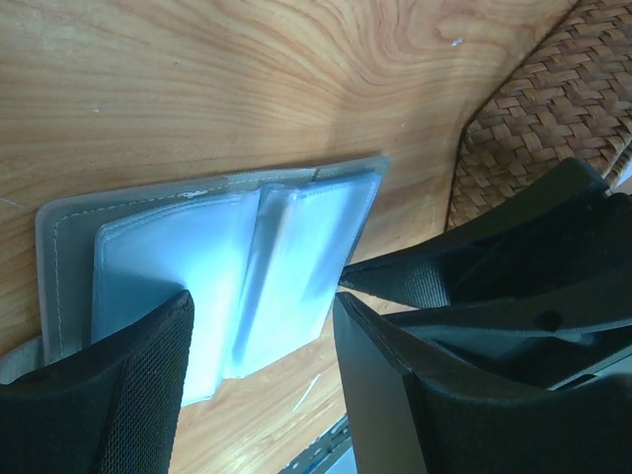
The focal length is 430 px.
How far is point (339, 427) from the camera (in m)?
0.457
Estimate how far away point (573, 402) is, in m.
0.039
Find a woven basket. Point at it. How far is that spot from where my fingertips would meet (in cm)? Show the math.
Where the fingertips would meet: at (260, 294), depth ≈ 14.9 cm
Woven basket: at (579, 104), depth ≈ 24.9 cm
Ahead = object depth − fingertip depth = 24.9 − 14.9 = 10.0 cm
Right of the fingertips ≈ 18.8 cm
Down from the fingertips ≈ -10.0 cm
Distance = √(ahead² + right² + down²) = √(10.0² + 18.8² + (-10.0)²) = 23.5 cm
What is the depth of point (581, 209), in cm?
18.2
